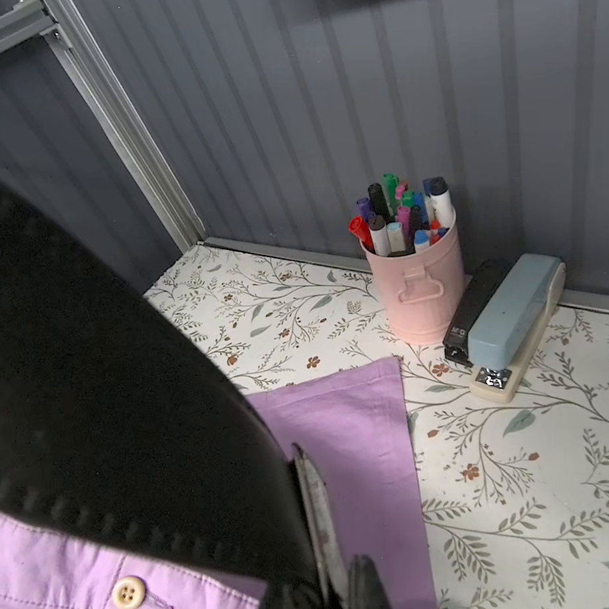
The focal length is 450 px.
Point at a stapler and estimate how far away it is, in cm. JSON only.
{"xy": [507, 333], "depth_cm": 36.9}
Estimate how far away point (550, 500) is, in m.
0.336
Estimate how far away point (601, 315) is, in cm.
42.0
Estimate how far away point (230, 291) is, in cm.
66.0
